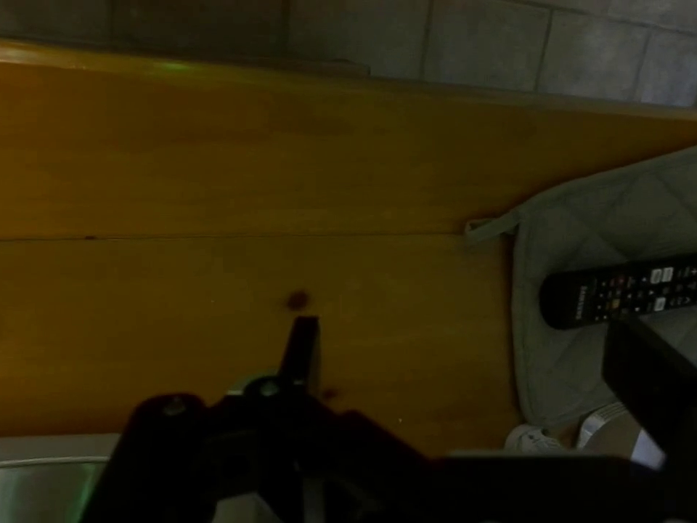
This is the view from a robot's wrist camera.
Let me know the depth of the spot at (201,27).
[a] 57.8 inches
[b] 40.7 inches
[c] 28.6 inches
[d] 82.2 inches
[b] 40.7 inches
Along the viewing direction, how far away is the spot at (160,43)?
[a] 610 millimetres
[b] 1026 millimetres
[b] 1026 millimetres
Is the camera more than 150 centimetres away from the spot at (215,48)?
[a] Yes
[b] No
[b] No
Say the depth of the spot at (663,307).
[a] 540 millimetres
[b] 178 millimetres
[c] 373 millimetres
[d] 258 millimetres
[c] 373 millimetres
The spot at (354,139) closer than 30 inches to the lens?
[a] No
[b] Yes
[b] Yes
